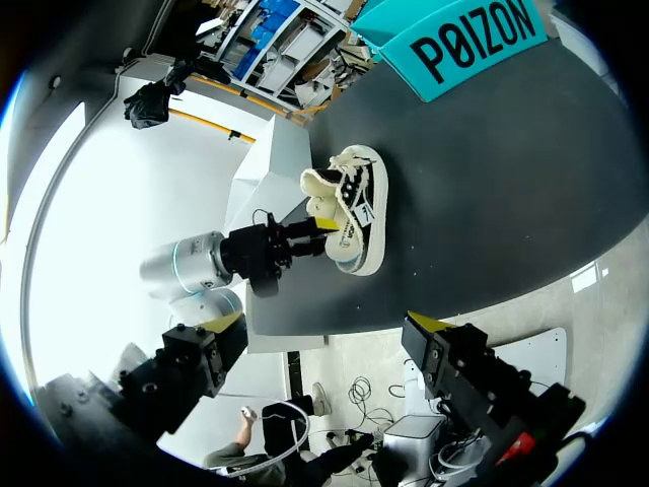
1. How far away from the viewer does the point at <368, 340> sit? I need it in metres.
1.161m.
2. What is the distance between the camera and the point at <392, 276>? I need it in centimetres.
32.9cm.
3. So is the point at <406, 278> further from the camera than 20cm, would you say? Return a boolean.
True
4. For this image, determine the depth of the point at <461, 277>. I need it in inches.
9.5in.
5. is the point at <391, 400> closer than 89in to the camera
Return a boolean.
True
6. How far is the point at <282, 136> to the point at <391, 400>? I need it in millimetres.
1346mm.
